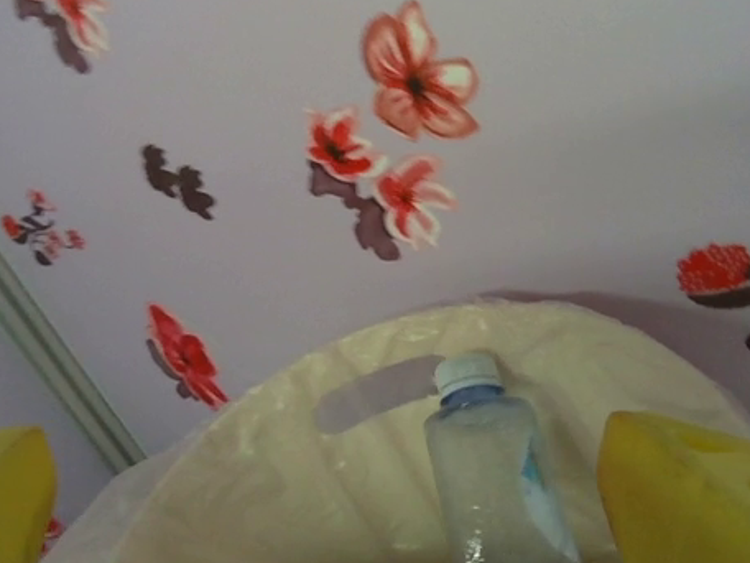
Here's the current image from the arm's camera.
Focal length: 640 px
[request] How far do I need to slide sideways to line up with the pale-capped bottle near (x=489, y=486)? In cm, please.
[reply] right 8.5 centimetres
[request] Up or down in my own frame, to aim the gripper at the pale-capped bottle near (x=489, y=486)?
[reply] down
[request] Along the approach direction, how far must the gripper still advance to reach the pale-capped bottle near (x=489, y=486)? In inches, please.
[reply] 6.2 inches
